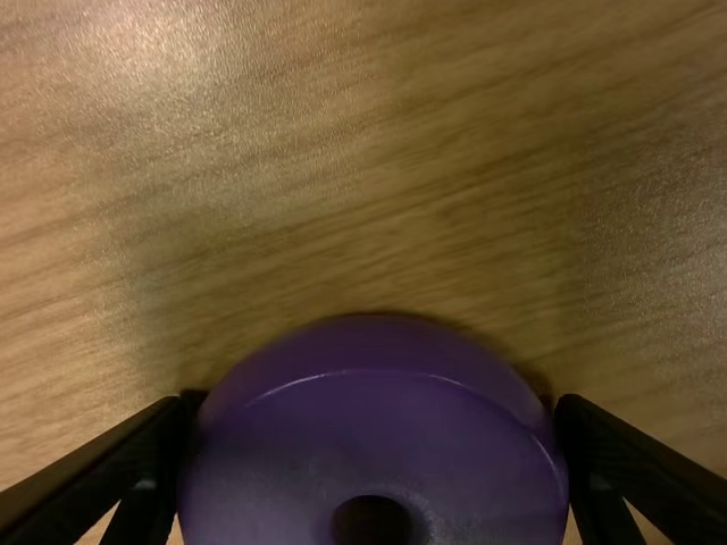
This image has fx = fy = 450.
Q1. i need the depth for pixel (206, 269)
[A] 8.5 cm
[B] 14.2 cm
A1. [A]

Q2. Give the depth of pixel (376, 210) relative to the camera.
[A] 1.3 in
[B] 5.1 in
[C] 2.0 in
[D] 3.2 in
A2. [D]

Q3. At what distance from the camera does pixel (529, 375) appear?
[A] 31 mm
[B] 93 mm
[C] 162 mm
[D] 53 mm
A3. [B]

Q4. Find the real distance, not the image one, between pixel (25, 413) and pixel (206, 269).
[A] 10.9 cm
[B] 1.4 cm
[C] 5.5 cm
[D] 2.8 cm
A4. [C]

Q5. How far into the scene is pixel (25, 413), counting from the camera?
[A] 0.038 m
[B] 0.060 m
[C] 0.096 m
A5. [C]

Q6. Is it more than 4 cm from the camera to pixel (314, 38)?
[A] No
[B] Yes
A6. [B]

